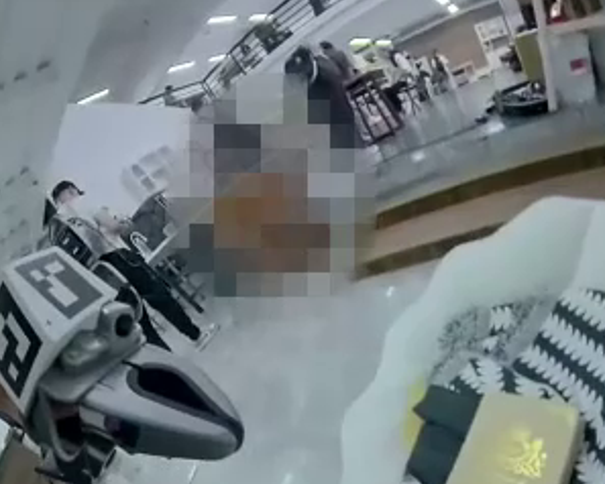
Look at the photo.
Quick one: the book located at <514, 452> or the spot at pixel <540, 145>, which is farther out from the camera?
the spot at pixel <540, 145>
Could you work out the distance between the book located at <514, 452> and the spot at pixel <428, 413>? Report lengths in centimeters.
20.2 centimeters
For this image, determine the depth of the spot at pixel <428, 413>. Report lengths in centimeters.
44.6 centimeters
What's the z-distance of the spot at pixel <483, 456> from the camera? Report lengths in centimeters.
28.5 centimeters
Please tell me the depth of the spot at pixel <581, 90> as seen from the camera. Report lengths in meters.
1.328 meters
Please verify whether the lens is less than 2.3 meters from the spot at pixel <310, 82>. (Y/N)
N
